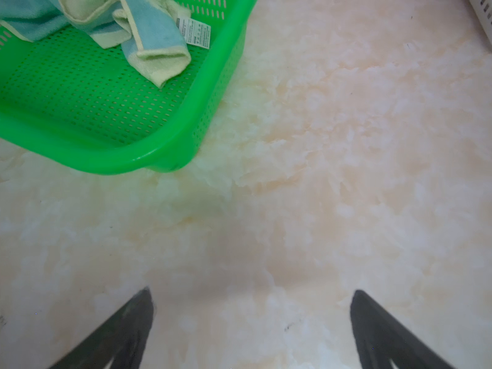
Input: If a vertical line through the gripper splits the frame and I delete the piece lacking the white care label at (x=198, y=32), is it the left or right piece that gets deleted?
A: left
B: right
Output: B
Input: If someone accidentally deleted half the image and the part of the green basket at (x=57, y=140) survived, which half went, right or left?
A: right
B: left
Output: A
Input: If arms enter from the left and right edges of the photo and the nearer arm always does the grasp, should the right arm take the green basket at (x=57, y=140)?
A: yes
B: no
Output: B
